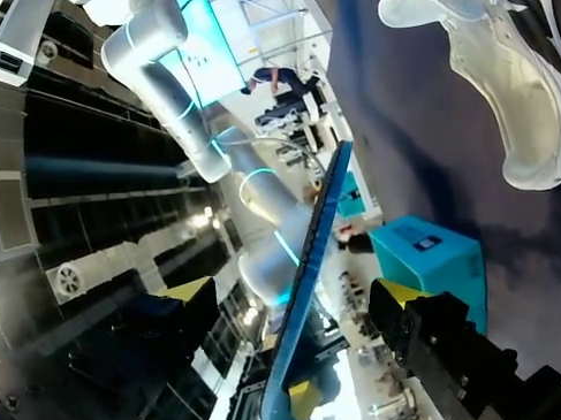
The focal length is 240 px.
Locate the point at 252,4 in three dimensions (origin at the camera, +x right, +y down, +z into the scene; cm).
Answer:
(-42.1, -272.4, 237.4)

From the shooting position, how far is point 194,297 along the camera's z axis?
0.083m

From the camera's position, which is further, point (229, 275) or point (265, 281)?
point (229, 275)

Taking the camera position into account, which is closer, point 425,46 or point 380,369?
point 425,46

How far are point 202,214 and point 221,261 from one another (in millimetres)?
1570

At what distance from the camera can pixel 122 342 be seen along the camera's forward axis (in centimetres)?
5.3

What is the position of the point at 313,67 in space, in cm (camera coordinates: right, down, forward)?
(51.0, -225.1, 335.7)

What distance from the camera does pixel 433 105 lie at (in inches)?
13.19

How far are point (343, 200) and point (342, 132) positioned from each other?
17.50 inches

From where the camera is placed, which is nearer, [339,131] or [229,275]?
[339,131]

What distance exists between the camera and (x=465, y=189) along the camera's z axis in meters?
0.337

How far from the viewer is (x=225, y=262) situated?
7457 millimetres

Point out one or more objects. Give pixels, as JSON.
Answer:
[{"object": "shoe", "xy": [492, 46]}, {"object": "insole", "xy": [318, 242]}]

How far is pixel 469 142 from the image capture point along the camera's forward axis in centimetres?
28.1

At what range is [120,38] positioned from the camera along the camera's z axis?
0.307 meters

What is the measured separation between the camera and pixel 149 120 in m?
5.552

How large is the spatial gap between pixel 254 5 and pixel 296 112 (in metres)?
1.968

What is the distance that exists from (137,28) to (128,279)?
4.934 m
